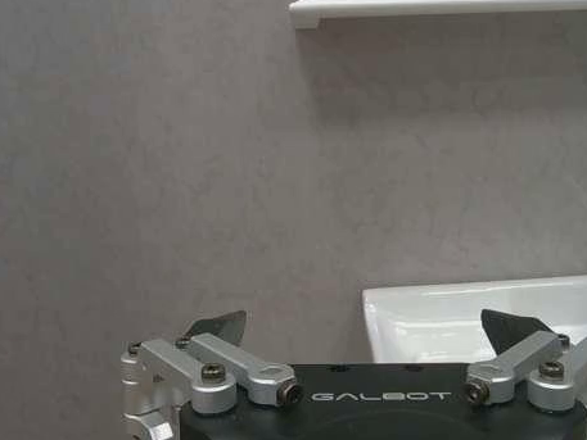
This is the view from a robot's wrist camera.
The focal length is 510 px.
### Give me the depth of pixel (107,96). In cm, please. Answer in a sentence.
From the viewpoint of this photo, pixel (107,96) is 67.6 centimetres away.

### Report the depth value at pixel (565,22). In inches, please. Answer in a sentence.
The range from the camera to pixel (565,22) is 24.7 inches.

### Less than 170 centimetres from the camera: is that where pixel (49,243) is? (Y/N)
Y

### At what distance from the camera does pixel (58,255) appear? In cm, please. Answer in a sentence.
The z-distance from the camera to pixel (58,255) is 73.0 centimetres.

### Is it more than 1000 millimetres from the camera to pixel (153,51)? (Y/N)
N

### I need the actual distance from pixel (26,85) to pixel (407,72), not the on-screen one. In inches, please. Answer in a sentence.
Pixel (26,85) and pixel (407,72) sit about 19.4 inches from each other.

